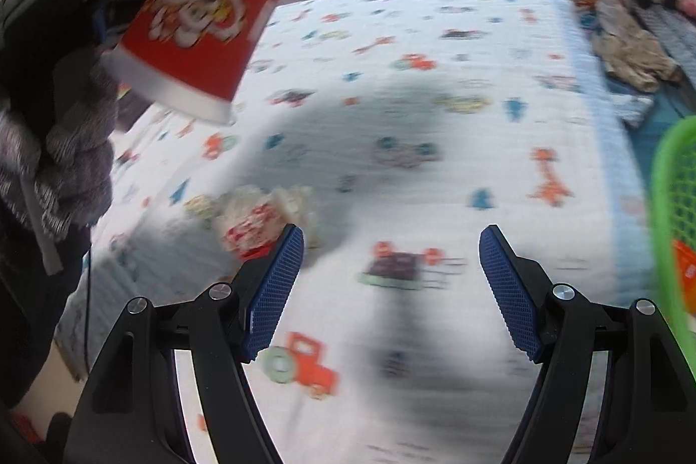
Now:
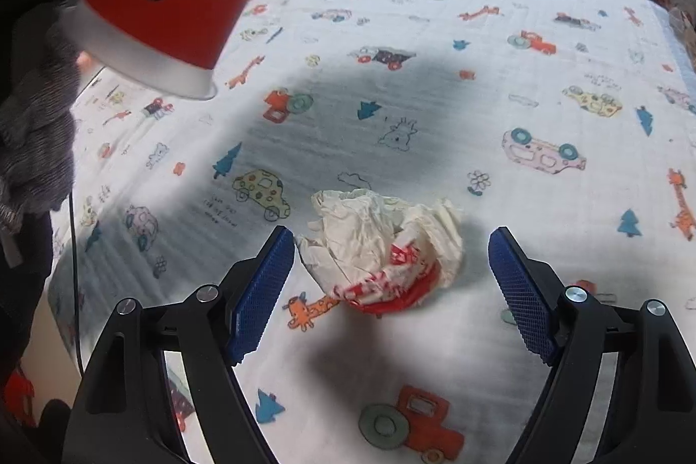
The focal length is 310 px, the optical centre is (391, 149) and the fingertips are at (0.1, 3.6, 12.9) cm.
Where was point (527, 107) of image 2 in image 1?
[397, 118]
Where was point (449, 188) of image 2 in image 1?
[322, 189]
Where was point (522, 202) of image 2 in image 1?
[378, 193]
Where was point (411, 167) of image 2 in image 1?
[298, 178]
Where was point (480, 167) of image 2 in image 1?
[349, 172]
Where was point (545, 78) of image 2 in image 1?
[418, 91]
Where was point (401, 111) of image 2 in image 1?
[297, 138]
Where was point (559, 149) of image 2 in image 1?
[418, 148]
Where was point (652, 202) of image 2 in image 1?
[509, 178]
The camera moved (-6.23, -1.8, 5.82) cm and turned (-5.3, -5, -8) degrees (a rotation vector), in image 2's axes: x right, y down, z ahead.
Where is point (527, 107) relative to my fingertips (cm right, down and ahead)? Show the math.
In image 1: (397, 118)
Lens distortion: too large to triangulate
Estimated depth ~ 19.7 cm
Right of the camera ~ 9.3 cm
Down from the camera ~ -2.9 cm
Offset = (right, down, depth) - fingertips = (9.3, -2.9, 19.7) - (0.1, 3.6, 12.9) = (9.2, -6.5, 6.8) cm
Is that point where the fingertips would close? no
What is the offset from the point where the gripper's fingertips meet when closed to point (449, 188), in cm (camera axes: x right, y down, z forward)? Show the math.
In image 1: (322, 189)
Lens distortion: small
Corrected for the turn = (322, 189) rotated by (5.3, 5, 8) degrees = (347, 152)
Shift in x = 347 - 449 = -102 px
Pixels from centre = 347 - 391 = -44 px
Depth = (focal length * move right - pixels from centre * move ahead) / shift = (310 * (-6.23) - (-44) * 5.82) / (-102) = (-1931.3 - (-256.08)) / (-102) = -1675.22 / (-102) = 16.4 cm
Right of the camera = (x - centre x) * depth / focal length = (449 - 391) * 16.4 / 310 = 3.1 cm
Down from the camera = (y - centre y) * depth / focal length = (188 - 149) * 16.4 / 310 = 2.1 cm
Offset = (right, down, depth) - fingertips = (3.1, 2.1, 16.4) - (0.1, 3.6, 12.9) = (3.0, -1.5, 3.5) cm
Is that point where the fingertips would close? no
